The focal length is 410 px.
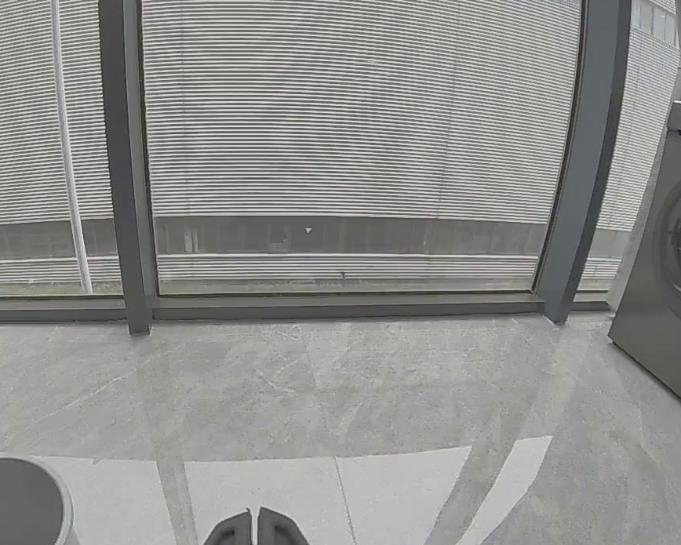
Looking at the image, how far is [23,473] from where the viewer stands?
0.110m

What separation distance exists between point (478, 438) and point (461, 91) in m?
0.285

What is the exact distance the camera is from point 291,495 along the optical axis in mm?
195

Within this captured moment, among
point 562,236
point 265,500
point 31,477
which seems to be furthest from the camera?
point 562,236

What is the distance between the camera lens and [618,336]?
0.381m

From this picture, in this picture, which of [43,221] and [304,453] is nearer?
[304,453]

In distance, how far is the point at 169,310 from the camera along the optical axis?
32.8cm

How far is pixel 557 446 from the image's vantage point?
0.822ft

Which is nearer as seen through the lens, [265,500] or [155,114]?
[265,500]

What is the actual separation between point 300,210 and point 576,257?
27.5 centimetres

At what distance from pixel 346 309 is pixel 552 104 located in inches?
11.23

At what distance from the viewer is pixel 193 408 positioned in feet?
0.793

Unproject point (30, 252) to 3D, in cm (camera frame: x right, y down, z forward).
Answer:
(-28.6, -2.3, 30.8)

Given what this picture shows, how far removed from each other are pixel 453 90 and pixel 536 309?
238mm

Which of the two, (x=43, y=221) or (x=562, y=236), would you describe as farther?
(x=562, y=236)

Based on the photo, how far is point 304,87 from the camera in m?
0.320

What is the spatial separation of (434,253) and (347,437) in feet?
0.727

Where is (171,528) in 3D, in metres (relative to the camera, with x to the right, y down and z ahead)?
(-0.077, 0.125, 0.162)

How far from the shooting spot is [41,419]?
20.4 cm

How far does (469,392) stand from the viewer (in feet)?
0.973

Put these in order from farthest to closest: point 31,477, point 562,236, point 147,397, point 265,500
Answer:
point 562,236
point 147,397
point 265,500
point 31,477

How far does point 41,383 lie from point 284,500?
19.6cm

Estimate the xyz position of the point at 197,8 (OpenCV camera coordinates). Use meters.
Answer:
(-0.103, -0.213, 0.277)
